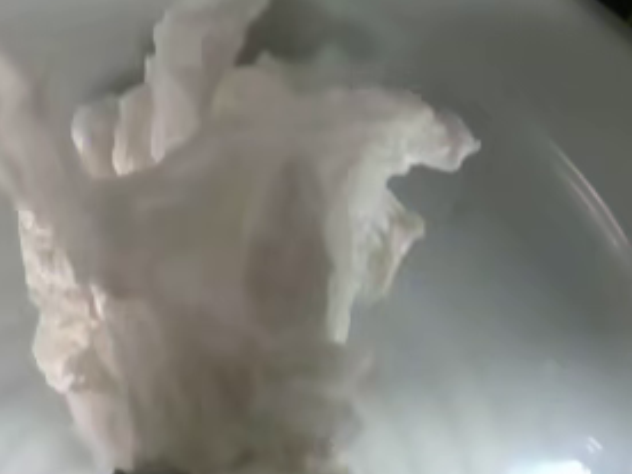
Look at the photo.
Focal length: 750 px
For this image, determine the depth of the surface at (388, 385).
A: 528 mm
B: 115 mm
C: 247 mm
B
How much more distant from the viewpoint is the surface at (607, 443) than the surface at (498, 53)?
22 mm.
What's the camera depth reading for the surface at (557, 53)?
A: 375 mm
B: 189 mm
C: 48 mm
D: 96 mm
D
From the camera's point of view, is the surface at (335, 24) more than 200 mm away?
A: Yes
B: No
B
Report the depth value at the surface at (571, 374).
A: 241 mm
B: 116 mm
B
